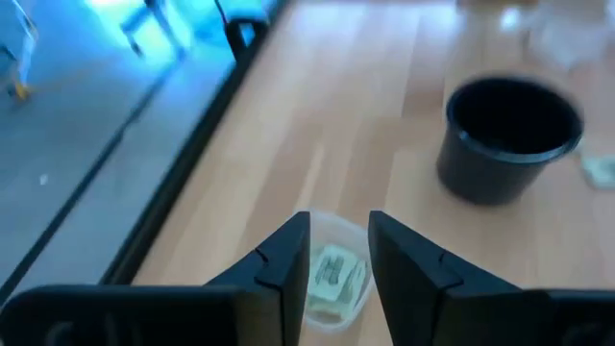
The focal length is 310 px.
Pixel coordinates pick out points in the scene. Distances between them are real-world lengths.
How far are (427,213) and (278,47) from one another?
356 mm

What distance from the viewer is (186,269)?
32.3 cm

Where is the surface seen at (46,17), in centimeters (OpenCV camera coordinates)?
(-229.0, -137.5, 267.7)

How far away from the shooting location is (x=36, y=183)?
1.630 metres

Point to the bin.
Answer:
(504, 144)

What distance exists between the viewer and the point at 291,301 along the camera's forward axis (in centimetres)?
6.5

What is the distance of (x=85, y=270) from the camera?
1305 millimetres

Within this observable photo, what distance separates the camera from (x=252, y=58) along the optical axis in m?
0.492

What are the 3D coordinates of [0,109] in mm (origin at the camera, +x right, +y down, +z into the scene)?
(-2060, -445, 2053)

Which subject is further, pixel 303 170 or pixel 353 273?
pixel 303 170

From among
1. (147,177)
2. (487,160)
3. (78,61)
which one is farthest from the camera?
(78,61)

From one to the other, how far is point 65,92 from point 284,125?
2.323 m

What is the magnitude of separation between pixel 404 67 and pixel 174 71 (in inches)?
74.66

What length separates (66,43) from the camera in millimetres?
2383

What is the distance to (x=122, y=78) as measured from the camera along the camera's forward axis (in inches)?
79.49

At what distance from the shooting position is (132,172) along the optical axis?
61.51 inches

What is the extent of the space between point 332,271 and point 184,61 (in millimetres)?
2097

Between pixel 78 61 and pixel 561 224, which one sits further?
pixel 78 61
